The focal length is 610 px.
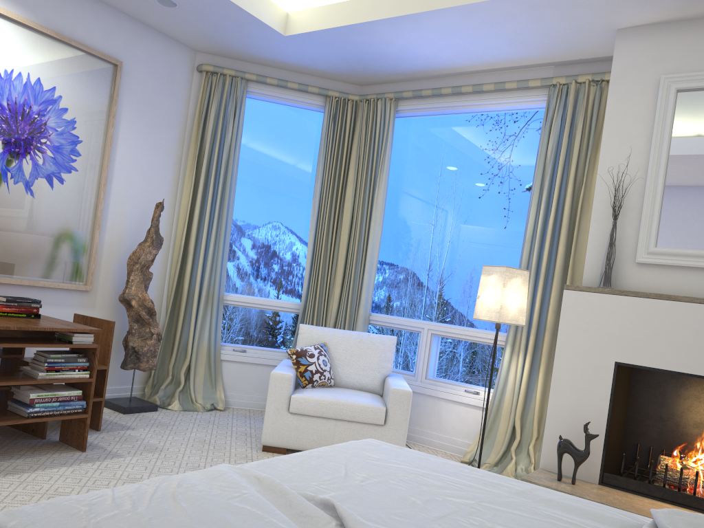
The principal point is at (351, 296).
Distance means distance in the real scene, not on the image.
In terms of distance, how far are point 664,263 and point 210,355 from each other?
2942 mm

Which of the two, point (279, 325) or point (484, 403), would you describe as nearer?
point (484, 403)

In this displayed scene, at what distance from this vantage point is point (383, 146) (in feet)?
14.3

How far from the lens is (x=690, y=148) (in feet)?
9.67

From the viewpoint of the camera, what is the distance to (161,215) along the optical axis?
4245 millimetres

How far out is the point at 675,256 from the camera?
2937 millimetres

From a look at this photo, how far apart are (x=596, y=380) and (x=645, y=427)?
1.80 ft

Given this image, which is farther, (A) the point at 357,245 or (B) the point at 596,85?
(A) the point at 357,245

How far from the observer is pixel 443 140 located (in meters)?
4.25

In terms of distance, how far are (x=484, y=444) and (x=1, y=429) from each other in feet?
8.87

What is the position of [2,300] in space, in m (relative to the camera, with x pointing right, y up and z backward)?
(-1.68, -0.02, -2.92)

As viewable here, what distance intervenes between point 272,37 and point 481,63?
1346mm

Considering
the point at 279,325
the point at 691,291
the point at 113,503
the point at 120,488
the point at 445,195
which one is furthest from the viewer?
the point at 279,325

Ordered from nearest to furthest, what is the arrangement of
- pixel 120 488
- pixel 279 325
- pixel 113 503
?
pixel 113 503, pixel 120 488, pixel 279 325

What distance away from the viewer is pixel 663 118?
9.89 feet

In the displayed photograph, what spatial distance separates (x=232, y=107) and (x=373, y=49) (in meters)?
1.12

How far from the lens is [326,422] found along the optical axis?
3373 millimetres

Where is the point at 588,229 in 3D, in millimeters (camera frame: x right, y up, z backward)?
(1362, 389, -3510)

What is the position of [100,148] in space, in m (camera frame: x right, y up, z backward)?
(-1.57, 0.93, -3.81)

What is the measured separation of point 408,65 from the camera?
4.07 meters

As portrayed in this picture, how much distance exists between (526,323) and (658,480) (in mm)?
1096

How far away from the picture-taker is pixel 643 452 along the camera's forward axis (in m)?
3.29

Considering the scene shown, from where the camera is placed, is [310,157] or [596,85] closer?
[596,85]
